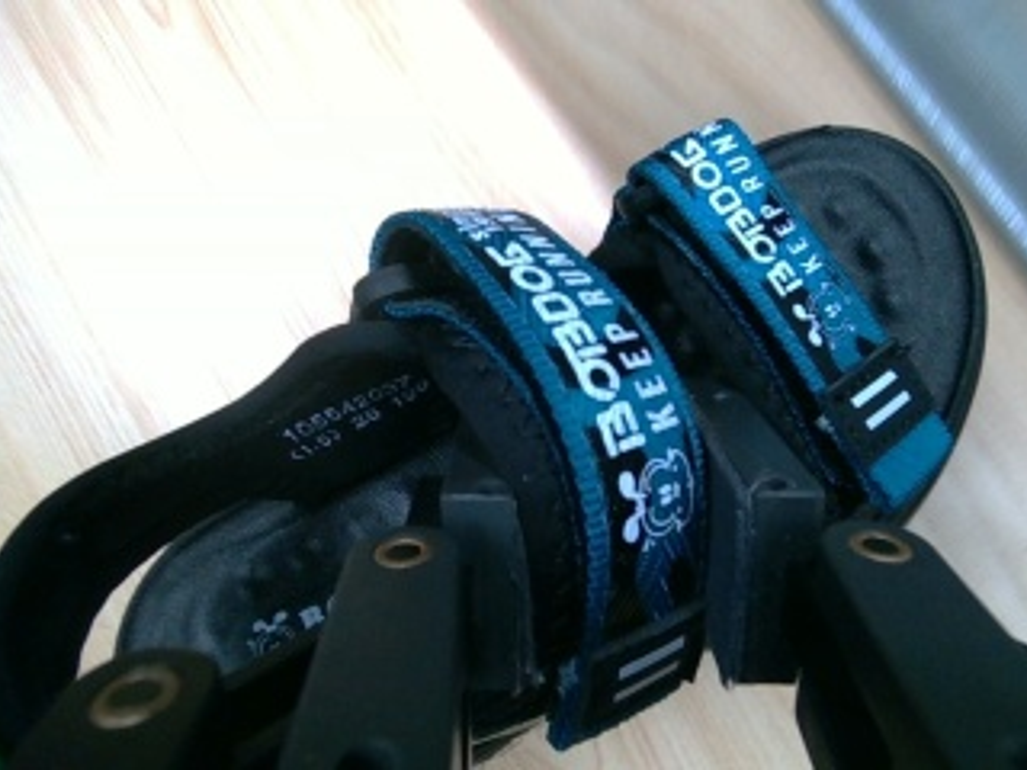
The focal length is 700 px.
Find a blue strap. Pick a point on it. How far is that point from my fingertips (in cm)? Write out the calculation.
Where the fingertips would meet: pixel (596, 425), depth ≈ 11.2 cm
Blue strap: pixel (755, 248), depth ≈ 8.6 cm
Forward = object depth - fingertip depth = 8.6 - 11.2 = -2.6 cm
Right of the fingertips ≈ 1.8 cm
Down from the fingertips ≈ -2.3 cm
Total distance = √(forward² + right² + down²) = √((-2.6)² + 1.8² + (-2.3)²) = 3.9 cm
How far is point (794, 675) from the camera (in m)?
0.073
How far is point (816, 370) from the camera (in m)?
0.085
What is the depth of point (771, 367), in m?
0.087
